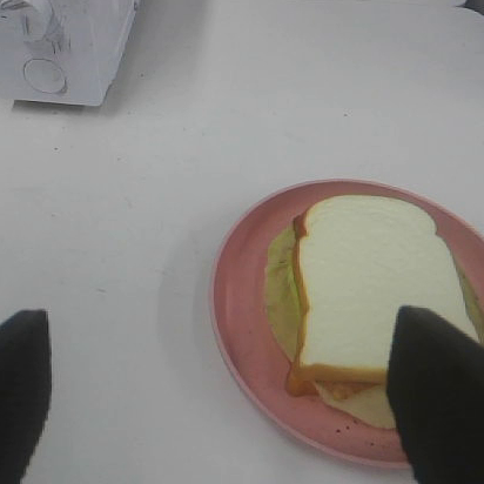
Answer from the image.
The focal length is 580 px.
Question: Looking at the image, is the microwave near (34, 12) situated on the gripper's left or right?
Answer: left

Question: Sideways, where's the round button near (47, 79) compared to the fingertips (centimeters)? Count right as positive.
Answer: -13.9

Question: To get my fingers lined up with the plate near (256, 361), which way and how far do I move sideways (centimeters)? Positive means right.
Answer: +2.7

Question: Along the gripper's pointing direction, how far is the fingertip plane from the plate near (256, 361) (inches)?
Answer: 8.2

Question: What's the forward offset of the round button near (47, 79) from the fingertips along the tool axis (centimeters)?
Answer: 40.9

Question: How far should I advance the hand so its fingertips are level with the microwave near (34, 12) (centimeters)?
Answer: 36.0

